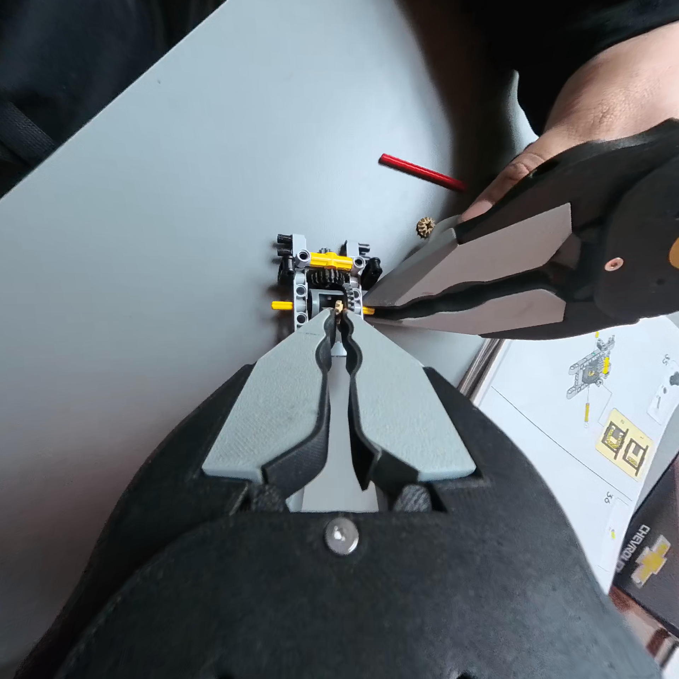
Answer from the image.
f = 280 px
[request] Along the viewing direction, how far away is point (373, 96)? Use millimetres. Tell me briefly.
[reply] Point (373, 96) has a depth from the camera of 179 millimetres.
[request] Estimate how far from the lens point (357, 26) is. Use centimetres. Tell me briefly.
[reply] In camera coordinates, point (357, 26) has a depth of 17.4 centimetres.
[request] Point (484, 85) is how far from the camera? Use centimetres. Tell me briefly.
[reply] From the lens, point (484, 85) is about 19.7 centimetres away.
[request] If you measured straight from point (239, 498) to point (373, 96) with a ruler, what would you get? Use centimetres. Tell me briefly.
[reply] A straight line from point (239, 498) to point (373, 96) would be 22.5 centimetres long.
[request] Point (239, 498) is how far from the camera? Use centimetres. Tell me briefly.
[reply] Point (239, 498) has a depth from the camera of 5.9 centimetres.
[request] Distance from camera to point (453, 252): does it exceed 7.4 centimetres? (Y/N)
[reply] Y
